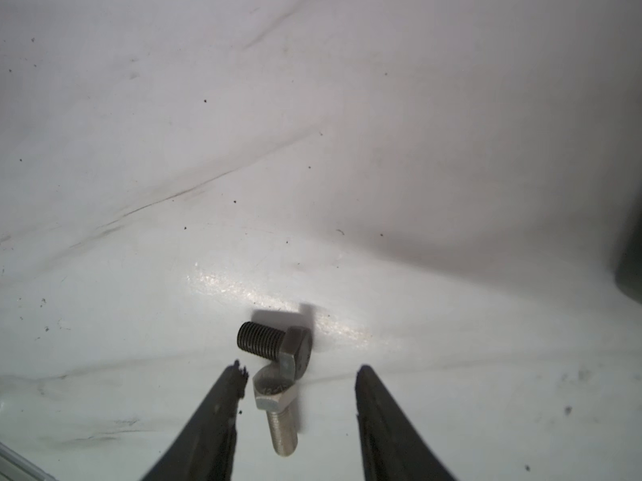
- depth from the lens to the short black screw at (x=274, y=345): 0.144 meters
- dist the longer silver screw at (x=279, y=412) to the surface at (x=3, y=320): 0.267 meters
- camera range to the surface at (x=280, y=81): 0.126 meters
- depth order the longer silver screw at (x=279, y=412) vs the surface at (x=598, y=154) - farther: the longer silver screw at (x=279, y=412)
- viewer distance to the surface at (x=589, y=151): 0.114 meters
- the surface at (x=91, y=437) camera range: 0.225 meters
